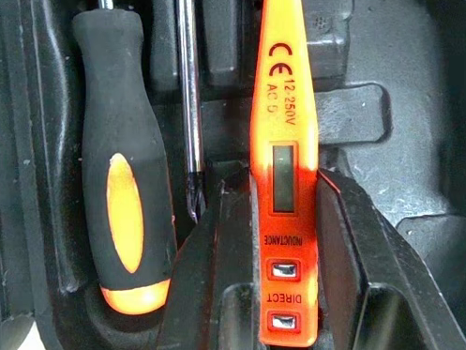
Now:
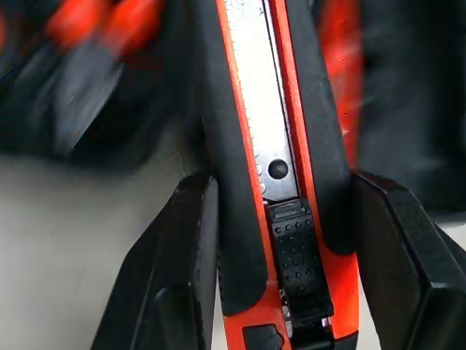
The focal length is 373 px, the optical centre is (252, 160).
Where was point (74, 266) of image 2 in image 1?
out of view
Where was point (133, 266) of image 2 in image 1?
on the gripper
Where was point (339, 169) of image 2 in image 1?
moved
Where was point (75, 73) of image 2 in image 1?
out of view
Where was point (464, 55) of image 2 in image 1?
out of view
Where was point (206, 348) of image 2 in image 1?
on the gripper
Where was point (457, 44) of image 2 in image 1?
out of view
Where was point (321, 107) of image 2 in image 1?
moved
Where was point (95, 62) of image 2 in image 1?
out of view
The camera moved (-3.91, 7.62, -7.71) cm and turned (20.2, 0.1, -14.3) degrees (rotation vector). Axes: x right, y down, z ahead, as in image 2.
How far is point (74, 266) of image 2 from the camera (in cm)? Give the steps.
Same point in image 1: out of view, so can't triangulate
Estimated depth ≈ 14.7 cm
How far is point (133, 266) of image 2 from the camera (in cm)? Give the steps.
Same point in image 1: it moves with the camera, so can't triangulate
Estimated depth ≈ 6.5 cm
